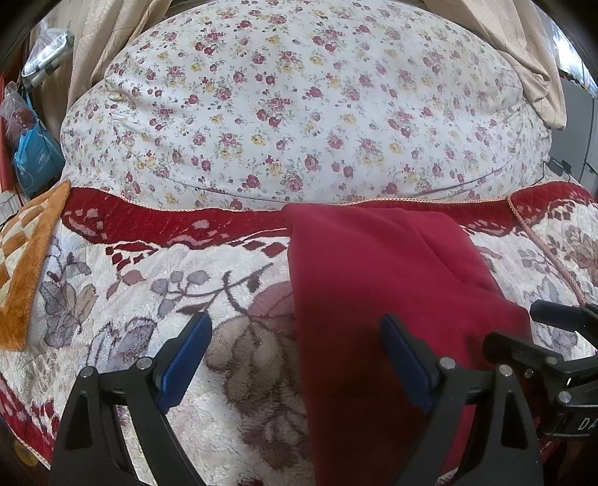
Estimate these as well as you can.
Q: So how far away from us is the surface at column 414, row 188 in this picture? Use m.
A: 0.397 meters
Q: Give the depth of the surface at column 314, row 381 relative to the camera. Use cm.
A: 11.1 centimeters
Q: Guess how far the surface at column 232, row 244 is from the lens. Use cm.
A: 30.5 centimeters
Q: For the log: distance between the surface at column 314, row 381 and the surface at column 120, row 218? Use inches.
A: 17.4 inches
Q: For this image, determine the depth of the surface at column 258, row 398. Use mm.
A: 141 millimeters
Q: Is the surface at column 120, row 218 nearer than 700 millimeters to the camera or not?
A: yes
